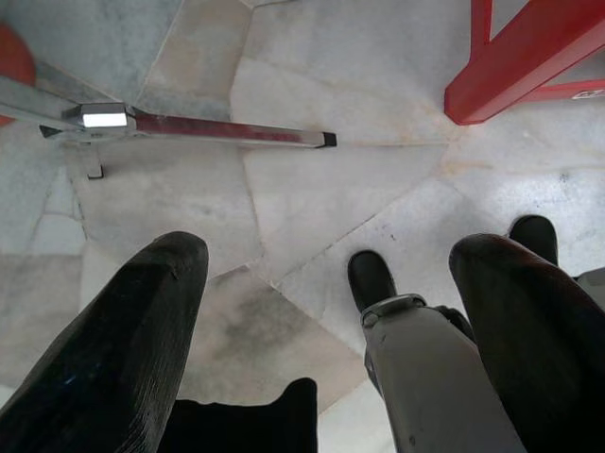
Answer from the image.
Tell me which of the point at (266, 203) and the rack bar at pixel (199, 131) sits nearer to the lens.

The rack bar at pixel (199, 131) is the nearer one.

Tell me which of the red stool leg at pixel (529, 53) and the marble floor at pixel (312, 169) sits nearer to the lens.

The red stool leg is the nearer one.

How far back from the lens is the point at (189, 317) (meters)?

It's 0.087 m away.

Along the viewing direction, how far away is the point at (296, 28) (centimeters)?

Looks like 62.5 cm.

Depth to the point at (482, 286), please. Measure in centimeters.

Approximately 8.9 cm.

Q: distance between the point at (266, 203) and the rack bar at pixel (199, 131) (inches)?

10.0 in

